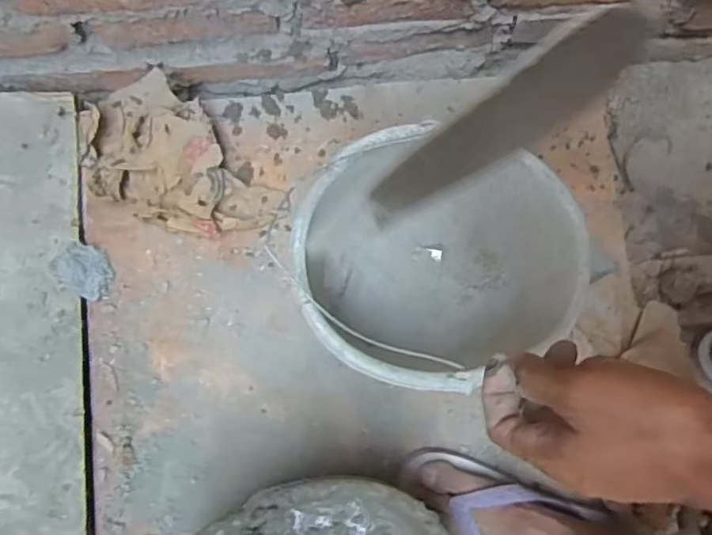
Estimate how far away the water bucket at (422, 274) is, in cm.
58.4
